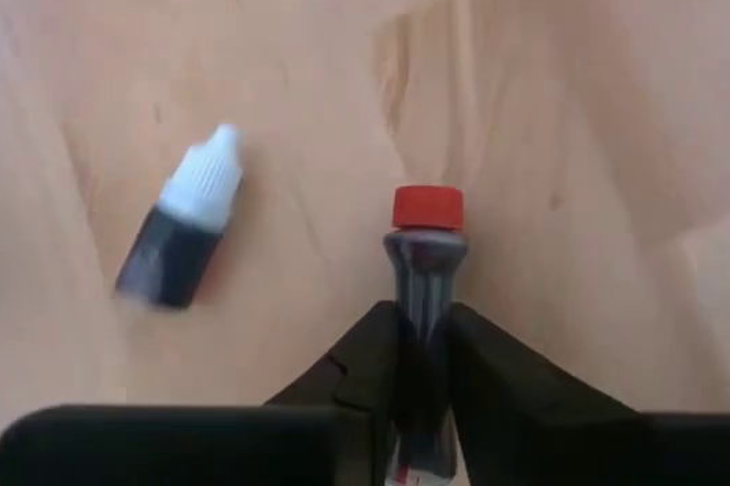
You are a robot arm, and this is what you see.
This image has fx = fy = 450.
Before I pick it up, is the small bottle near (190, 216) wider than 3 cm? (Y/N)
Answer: N
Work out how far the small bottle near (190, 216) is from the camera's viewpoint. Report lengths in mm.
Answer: 107 mm
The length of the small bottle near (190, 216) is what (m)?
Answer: 0.049 m
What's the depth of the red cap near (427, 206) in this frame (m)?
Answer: 0.093 m
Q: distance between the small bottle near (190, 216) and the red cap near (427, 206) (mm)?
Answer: 58 mm
